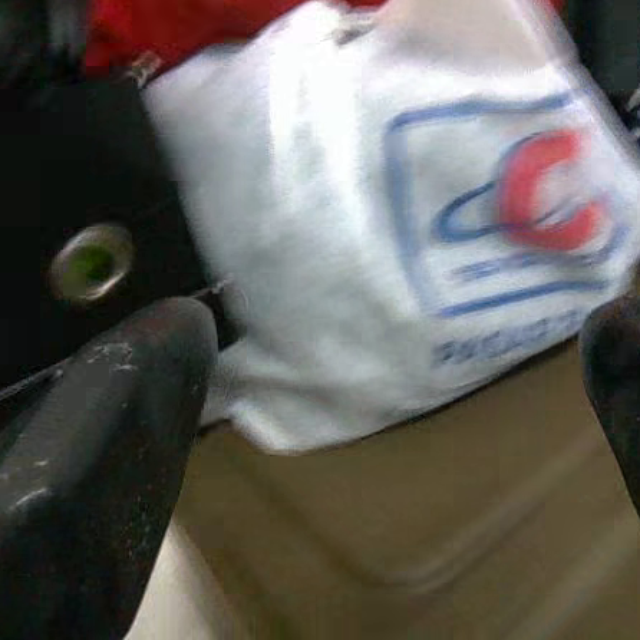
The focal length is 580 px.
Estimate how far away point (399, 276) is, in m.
0.278
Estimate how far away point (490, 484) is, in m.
0.259
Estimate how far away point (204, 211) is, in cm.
27.8
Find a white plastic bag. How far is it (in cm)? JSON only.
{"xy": [461, 210], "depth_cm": 27.6}
